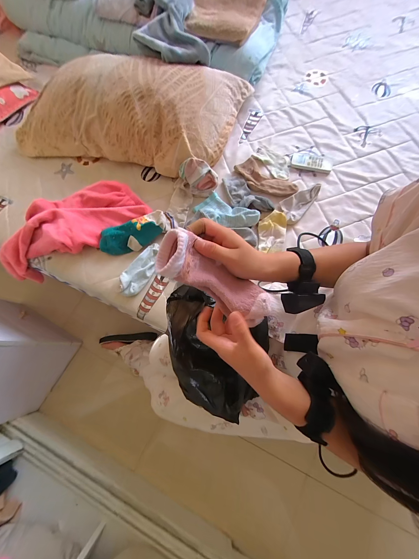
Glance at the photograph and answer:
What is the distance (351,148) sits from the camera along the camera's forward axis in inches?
28.86

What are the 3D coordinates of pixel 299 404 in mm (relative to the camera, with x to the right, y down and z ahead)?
(115, 158, 276)

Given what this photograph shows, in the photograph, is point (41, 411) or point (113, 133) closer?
point (113, 133)

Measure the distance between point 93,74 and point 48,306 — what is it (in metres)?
1.10

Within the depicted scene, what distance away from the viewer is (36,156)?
76.6 centimetres

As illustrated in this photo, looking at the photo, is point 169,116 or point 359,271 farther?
point 169,116

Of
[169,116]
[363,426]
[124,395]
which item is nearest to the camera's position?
[363,426]

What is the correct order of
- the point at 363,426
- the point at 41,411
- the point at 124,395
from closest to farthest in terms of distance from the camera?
the point at 363,426 → the point at 41,411 → the point at 124,395

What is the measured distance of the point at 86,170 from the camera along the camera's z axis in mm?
764

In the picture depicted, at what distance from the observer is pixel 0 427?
2.645ft

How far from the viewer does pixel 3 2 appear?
867 mm

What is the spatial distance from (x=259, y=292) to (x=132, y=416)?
52.14 inches

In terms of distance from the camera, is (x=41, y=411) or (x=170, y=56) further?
(x=41, y=411)

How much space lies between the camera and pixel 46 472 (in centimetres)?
77.0

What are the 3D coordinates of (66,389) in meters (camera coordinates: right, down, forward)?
(-0.673, 0.513, 1.039)

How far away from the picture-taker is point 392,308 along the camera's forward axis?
21.5cm

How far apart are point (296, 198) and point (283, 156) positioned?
0.18m

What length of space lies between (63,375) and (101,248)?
0.77 metres

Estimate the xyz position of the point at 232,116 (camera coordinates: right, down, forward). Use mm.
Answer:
(78, -551, 732)

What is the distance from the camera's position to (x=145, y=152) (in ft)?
2.28

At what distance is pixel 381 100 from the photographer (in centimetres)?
80.8

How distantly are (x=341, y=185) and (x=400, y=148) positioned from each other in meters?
0.27

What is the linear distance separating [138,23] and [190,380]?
1.15 meters
